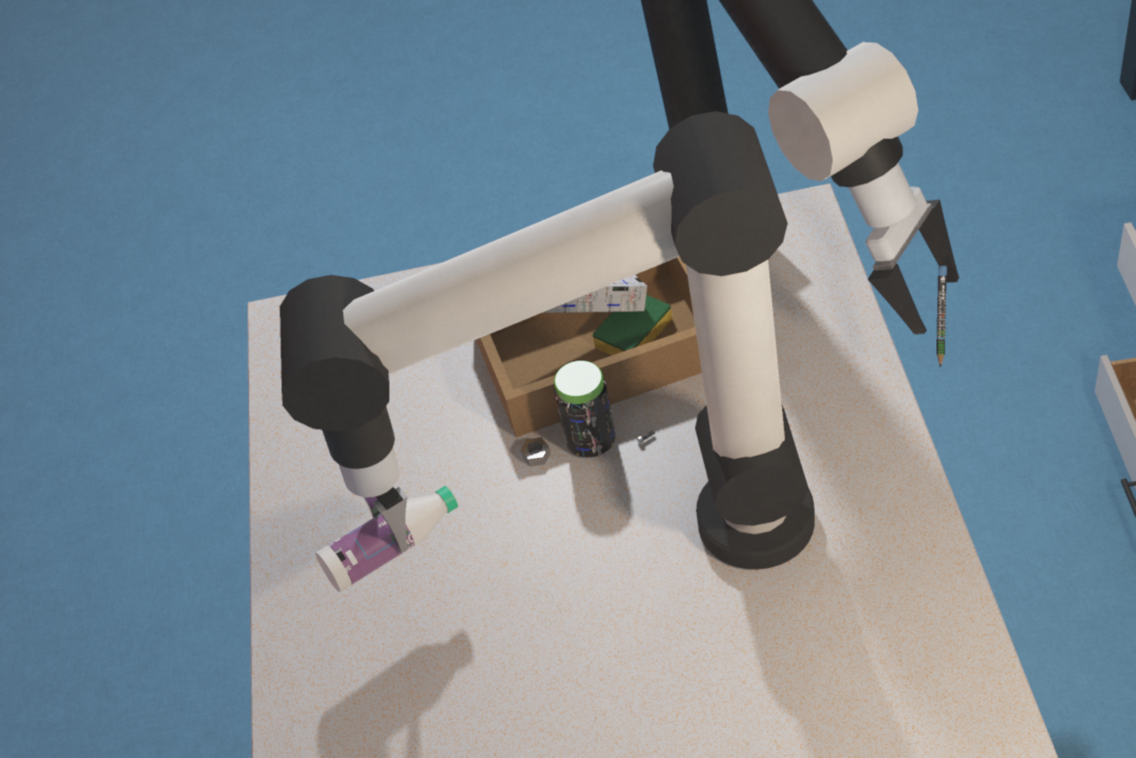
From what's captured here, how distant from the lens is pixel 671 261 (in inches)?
85.17

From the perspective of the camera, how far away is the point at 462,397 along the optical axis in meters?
2.11

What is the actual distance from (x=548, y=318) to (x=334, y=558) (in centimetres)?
54.8

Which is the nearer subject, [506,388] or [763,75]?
[506,388]

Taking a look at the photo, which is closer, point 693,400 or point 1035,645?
point 693,400

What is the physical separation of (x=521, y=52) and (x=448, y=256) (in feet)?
2.43

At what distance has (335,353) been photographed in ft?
4.97

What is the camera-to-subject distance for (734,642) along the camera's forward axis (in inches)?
70.82

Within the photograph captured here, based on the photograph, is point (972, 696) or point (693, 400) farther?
point (693, 400)

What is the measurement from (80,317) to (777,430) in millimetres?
2296

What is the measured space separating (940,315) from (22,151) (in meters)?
2.92

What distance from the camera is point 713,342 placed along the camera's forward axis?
5.298 feet

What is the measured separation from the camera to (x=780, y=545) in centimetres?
183.5

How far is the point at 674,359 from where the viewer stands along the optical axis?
2.04 m

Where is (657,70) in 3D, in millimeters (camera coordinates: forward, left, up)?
(2025, -115, 396)

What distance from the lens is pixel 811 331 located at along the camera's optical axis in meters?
2.10

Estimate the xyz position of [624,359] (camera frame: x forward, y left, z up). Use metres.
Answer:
(2.009, -0.072, 0.024)
